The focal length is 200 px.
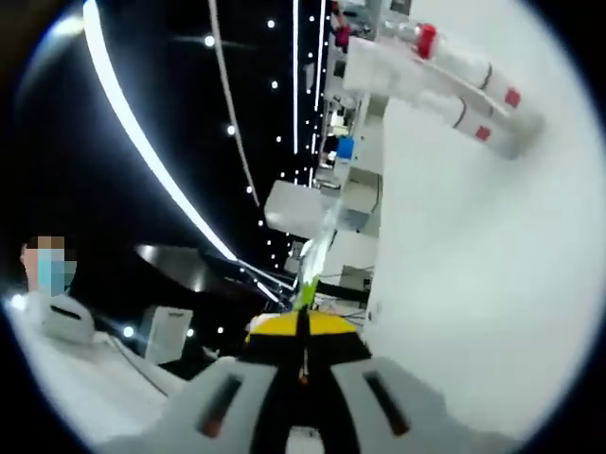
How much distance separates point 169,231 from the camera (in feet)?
7.51

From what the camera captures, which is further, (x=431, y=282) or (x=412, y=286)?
(x=412, y=286)

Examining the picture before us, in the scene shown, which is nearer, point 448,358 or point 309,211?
point 448,358

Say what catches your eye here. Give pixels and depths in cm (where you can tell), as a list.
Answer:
- bottles [469,80]
- long curved ceiling light [151,151]: 138.4 cm
- table [454,284]: 17.9 cm

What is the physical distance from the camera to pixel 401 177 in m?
0.49

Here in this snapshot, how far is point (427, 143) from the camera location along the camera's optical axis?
0.33 meters

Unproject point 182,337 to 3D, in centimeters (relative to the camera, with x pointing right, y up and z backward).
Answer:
(-185.6, -171.6, -223.8)

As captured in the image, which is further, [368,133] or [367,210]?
[367,210]

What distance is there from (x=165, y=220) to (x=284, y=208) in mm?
3045

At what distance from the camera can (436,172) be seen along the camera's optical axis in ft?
0.93

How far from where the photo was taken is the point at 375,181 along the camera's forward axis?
369.1cm

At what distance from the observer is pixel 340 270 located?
1.93 metres

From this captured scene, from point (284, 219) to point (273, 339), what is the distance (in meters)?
4.89

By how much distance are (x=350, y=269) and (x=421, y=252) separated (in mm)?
1699

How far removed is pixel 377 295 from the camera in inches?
17.49

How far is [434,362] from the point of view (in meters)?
0.15

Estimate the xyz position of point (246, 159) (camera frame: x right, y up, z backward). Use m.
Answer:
(-1.149, 1.308, -3.703)

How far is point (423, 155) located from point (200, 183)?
302.1cm
